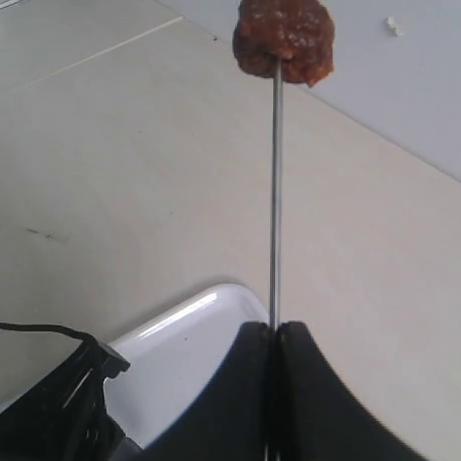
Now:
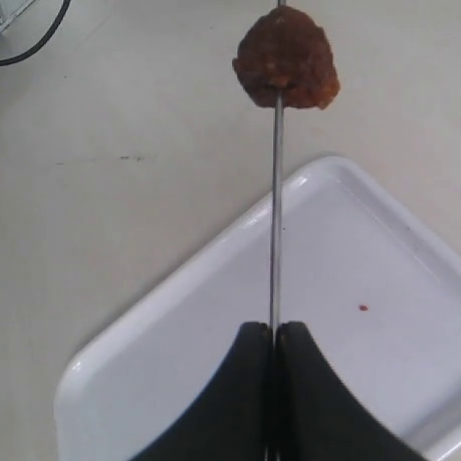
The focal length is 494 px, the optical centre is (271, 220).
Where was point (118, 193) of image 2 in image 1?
[21, 266]
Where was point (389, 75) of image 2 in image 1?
[290, 226]
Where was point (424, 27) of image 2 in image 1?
[321, 195]
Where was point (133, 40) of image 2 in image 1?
[61, 115]
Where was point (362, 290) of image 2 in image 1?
hidden
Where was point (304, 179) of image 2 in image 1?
[215, 297]
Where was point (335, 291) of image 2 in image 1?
hidden
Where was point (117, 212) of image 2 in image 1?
[17, 285]
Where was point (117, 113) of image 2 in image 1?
[32, 184]
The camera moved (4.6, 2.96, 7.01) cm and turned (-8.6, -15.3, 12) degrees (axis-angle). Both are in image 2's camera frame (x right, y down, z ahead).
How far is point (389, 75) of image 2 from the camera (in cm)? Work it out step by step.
Same point in image 1: (290, 226)
Lens distortion: small
Without the rotation = (290, 226) rotated by (8.6, 15.3, -12) degrees = (420, 131)
Disparity in y = 131 - 75 = 56 px
Pixels from centre = 131 - 220 = -89 px
Depth = (focal length * move down - pixels from centre * move ahead) / disparity = (494 * 2.96 - (-89) * 7.01) / 56 = (1462.24 - (-623.89)) / 56 = 2086.13 / 56 = 37.3 cm
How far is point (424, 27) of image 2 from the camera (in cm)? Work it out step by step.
Same point in image 1: (321, 195)
Lens distortion: small
Without the rotation = (321, 195) rotated by (8.6, 15.3, -12) degrees = (448, 90)
Disparity in y = 90 - 27 = 63 px
Pixels from centre = 90 - 220 = -130 px
Depth = (focal length * move down - pixels from centre * move ahead) / disparity = (494 * 2.96 - (-130) * 7.01) / 63 = (1462.24 - (-911.3)) / 63 = 2373.54 / 63 = 37.7 cm
